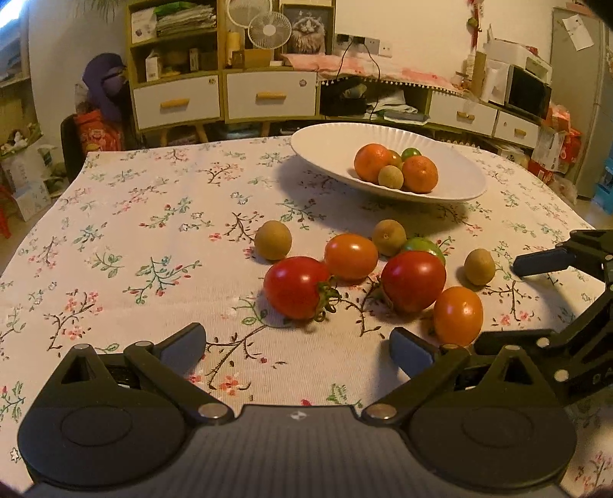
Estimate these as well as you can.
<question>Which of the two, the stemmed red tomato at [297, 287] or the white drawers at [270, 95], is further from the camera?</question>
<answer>The white drawers</answer>
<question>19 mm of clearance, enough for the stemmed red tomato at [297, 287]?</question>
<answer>No</answer>
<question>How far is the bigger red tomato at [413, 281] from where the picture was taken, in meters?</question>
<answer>0.148 m</answer>
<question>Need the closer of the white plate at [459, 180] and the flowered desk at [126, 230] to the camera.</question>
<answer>The flowered desk</answer>
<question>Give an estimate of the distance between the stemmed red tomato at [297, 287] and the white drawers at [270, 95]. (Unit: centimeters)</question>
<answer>109.1 cm</answer>
